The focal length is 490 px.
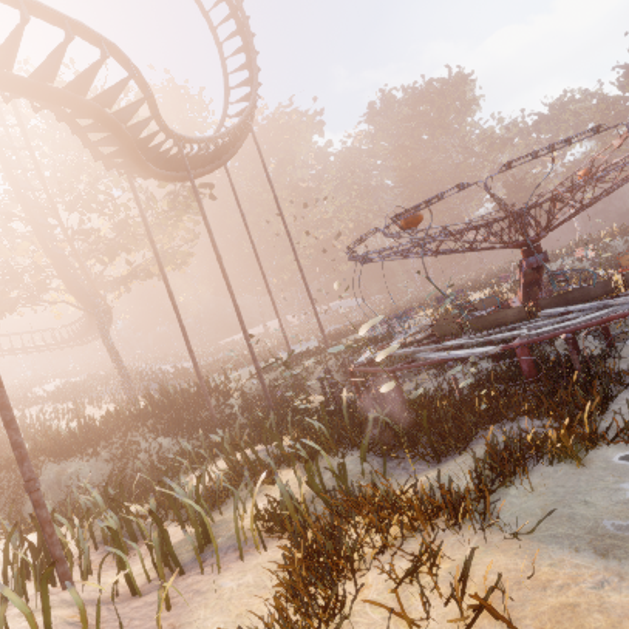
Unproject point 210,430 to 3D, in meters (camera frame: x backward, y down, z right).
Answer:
(-16.06, 3.88, -3.51)

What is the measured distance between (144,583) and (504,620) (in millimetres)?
4762

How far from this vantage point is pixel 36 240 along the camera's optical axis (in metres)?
23.5

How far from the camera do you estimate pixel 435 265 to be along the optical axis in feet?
262

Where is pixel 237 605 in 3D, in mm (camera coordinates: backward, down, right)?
(-5056, 3096, -837)

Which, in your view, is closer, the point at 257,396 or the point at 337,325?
the point at 257,396

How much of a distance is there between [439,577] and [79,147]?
27.6 meters

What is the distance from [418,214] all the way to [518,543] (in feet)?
29.8

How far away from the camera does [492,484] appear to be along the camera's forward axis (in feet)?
18.4

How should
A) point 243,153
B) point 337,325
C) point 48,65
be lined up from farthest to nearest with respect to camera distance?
1. point 243,153
2. point 337,325
3. point 48,65

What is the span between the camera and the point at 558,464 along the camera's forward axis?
5.92 meters

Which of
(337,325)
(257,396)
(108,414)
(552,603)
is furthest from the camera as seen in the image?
(337,325)

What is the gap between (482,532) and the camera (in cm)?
492

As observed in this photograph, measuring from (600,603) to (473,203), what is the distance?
79805mm

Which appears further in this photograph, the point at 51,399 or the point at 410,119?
the point at 410,119

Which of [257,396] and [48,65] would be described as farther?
[257,396]

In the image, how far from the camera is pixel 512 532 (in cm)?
477

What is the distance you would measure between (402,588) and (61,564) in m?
4.51

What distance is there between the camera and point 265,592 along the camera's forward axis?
5.22m

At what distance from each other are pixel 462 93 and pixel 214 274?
39607 mm

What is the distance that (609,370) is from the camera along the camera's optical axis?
8577 mm

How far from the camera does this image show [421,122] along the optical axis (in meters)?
66.9

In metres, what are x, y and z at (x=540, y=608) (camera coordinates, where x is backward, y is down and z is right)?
(-3.64, 2.14, 1.62)
